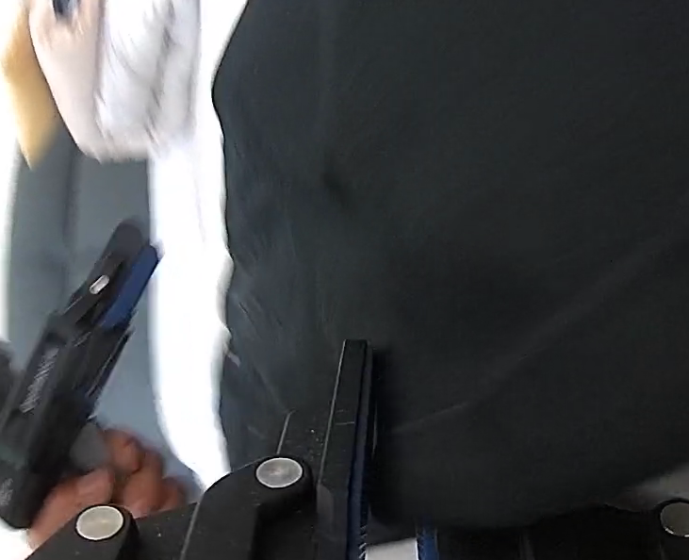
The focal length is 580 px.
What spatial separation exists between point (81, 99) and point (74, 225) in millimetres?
758

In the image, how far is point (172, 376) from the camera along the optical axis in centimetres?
140.4

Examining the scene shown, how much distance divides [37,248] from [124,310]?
184.4 centimetres

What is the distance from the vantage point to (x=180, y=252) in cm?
144.4

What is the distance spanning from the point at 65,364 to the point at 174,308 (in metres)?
1.263

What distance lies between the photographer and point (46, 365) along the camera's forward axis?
0.208m

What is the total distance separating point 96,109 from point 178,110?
20.7 centimetres

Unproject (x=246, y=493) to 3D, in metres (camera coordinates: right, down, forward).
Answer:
(-0.014, 0.031, 0.080)

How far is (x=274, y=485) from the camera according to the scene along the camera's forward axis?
0.269 feet

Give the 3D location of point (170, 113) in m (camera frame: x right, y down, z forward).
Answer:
(-0.429, -0.394, 1.330)

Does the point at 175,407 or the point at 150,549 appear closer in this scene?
the point at 150,549

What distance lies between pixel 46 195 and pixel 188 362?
1.022 metres

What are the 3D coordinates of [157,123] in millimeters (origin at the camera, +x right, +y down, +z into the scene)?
(-474, -383, 1374)

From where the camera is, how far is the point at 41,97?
1236 millimetres

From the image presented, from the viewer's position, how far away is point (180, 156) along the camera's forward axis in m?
1.500

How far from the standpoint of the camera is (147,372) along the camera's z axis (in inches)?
64.98

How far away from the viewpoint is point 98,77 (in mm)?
1179

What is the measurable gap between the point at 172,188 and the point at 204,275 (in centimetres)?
37.0

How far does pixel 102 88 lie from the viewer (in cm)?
120.4
